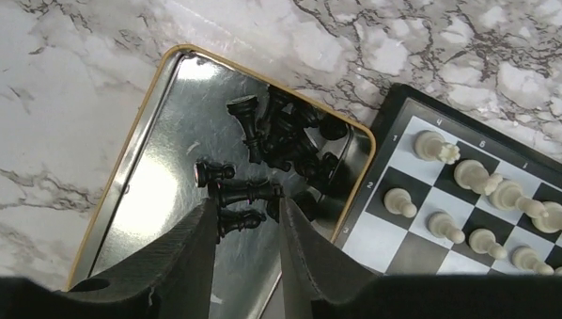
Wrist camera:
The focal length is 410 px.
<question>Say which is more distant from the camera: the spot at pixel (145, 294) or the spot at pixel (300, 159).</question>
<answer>the spot at pixel (300, 159)</answer>
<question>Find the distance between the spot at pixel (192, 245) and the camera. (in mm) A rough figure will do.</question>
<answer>97 mm</answer>
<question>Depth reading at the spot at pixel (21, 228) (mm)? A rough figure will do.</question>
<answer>248 mm</answer>
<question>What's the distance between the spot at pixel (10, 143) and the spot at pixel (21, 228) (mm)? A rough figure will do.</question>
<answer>54 mm</answer>
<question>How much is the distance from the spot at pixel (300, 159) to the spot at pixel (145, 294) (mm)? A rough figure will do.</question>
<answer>185 mm</answer>
